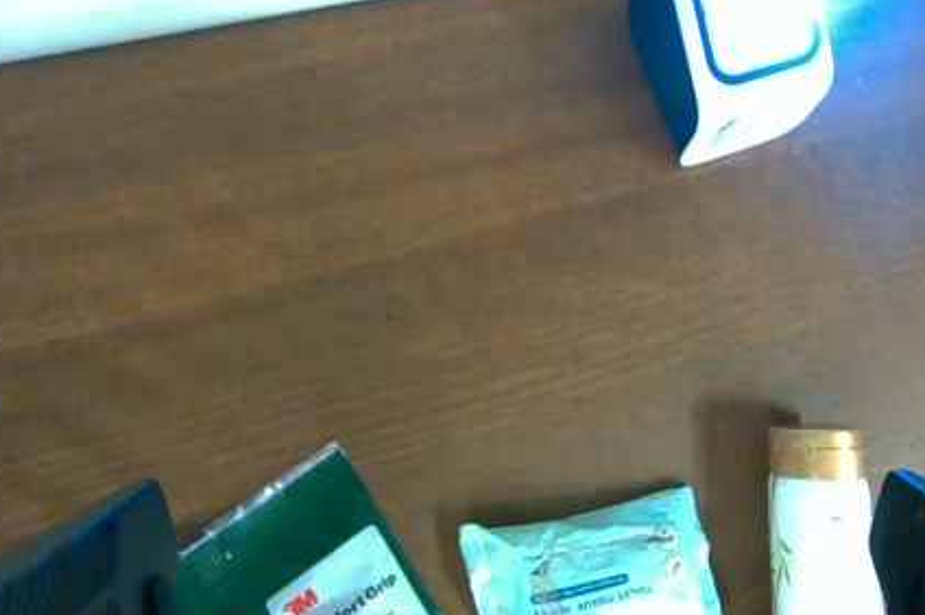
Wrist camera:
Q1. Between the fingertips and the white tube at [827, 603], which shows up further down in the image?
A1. the white tube at [827, 603]

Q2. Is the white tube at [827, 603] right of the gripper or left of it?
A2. right

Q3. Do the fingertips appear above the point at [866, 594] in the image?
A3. yes

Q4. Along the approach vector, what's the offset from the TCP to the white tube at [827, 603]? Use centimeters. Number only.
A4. 17.3

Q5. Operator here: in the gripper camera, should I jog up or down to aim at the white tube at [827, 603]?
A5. down

